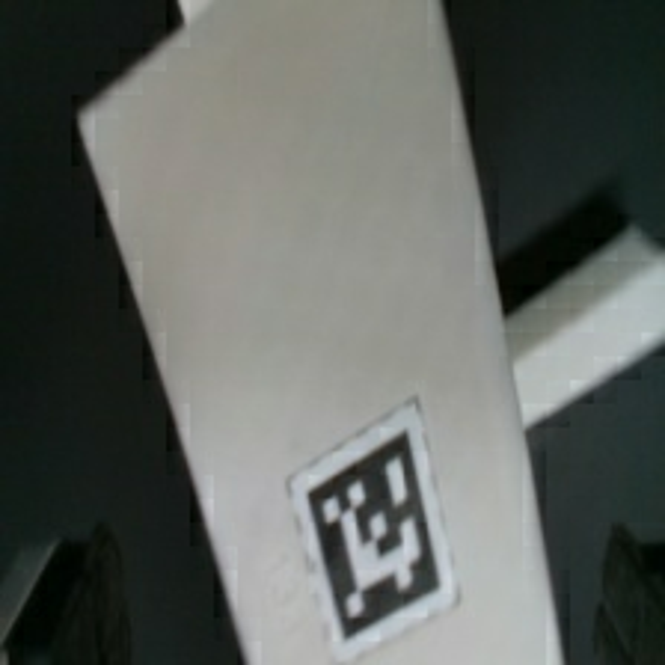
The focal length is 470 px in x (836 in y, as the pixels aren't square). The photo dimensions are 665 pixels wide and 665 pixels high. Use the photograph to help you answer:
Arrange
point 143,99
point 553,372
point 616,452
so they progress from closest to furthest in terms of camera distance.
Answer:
point 143,99, point 553,372, point 616,452

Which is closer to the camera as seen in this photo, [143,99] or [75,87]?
[143,99]

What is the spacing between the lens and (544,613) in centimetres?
9.0

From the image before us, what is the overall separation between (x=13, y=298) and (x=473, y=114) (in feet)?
0.842

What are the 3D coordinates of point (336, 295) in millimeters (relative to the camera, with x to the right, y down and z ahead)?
(0, -3, 79)

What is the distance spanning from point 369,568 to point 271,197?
0.043 m

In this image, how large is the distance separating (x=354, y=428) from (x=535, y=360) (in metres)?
0.171

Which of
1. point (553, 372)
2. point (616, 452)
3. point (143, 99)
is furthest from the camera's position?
point (616, 452)

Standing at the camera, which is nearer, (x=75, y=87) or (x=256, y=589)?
(x=256, y=589)

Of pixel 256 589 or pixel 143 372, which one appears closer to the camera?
pixel 256 589

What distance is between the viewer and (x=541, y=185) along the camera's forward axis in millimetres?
241

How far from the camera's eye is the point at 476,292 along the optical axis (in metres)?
0.078

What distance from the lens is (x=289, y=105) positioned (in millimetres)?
75

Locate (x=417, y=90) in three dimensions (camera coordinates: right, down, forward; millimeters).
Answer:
(12, -21, 73)

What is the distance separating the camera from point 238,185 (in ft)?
0.254

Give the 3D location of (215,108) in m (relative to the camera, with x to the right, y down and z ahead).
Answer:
(-0.020, -0.020, 0.076)

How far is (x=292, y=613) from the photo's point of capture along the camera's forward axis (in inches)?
3.59

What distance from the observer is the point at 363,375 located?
3.22 inches

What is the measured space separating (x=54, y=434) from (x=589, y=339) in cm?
29.5

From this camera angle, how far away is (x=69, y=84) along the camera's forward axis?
24.2 centimetres

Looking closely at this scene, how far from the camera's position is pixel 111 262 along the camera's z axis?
0.259 m
